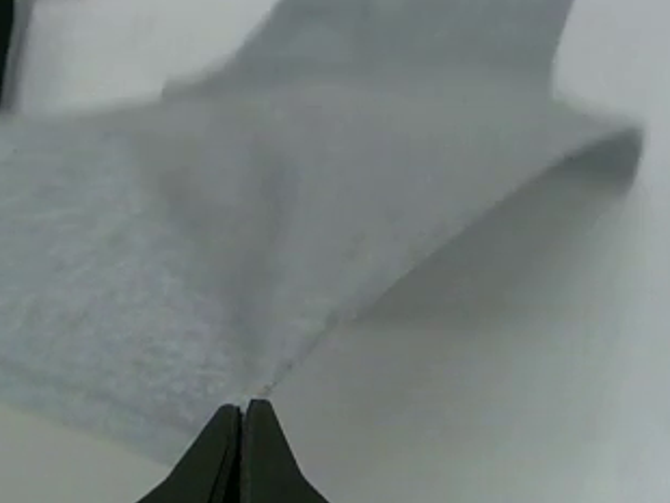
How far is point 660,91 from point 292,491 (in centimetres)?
46.7

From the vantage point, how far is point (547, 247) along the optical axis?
0.487 meters

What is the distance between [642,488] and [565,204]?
0.166 m

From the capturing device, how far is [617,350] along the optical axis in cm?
44.5

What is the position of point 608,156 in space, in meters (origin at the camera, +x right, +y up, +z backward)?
(0.155, 0.053, -0.500)

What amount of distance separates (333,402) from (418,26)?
10.54 inches

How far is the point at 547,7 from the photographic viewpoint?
0.565 meters

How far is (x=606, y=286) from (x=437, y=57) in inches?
7.82

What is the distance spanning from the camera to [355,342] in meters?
0.503

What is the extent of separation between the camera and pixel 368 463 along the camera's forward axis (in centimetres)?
46.4

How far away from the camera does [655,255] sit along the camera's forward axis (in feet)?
1.517

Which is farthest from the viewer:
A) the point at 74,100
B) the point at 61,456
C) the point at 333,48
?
the point at 74,100

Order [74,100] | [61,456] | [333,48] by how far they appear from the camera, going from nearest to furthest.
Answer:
[61,456] → [333,48] → [74,100]

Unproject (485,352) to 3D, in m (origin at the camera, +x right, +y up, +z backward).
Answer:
(0.082, -0.056, -0.470)

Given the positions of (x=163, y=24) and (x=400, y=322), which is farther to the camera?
(x=163, y=24)

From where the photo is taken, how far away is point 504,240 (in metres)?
0.499

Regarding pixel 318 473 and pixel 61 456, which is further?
pixel 61 456

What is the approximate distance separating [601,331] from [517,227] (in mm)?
80

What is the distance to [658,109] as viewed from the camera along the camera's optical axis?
0.504 m

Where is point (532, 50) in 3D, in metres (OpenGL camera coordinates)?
(0.123, 0.125, -0.553)

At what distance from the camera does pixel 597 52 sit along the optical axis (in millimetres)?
537

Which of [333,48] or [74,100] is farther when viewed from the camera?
[74,100]

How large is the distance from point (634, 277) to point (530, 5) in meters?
0.208
